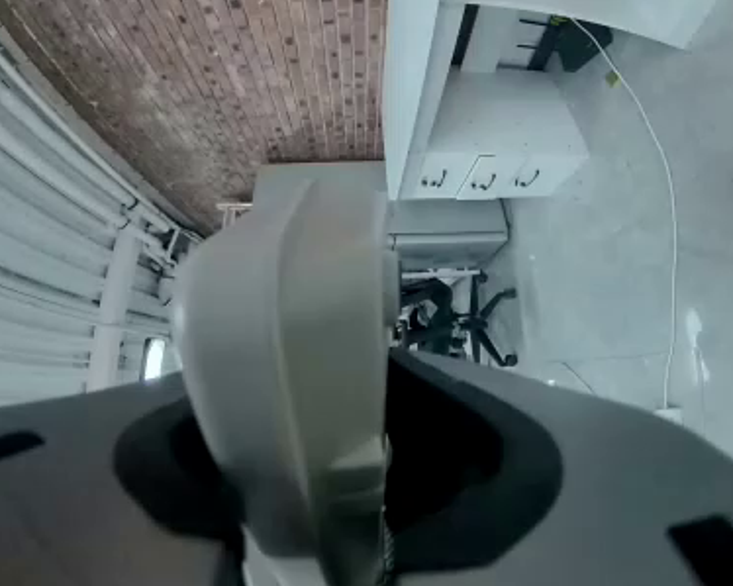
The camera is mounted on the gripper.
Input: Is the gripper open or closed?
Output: Can't tell from this view
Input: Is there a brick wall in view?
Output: Yes, there is a brick wall at the top of the photo.
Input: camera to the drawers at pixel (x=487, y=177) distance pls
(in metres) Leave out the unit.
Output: 1.00
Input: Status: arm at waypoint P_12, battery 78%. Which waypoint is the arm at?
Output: P_12
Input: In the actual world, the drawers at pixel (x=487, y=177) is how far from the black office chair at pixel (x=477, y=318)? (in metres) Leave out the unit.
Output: 1.00
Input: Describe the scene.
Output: The view is turned on its side and shows a room with a brick wall, a pale shiny floor and white furniture. A large, blurry pale object fills the middle, with grey and black gripper parts along the bottom edge. Behind it are a black wheeled chair base and a white cabinet with dark handles.
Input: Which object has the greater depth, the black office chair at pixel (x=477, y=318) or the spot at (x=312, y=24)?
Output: black office chair at pixel (x=477, y=318)
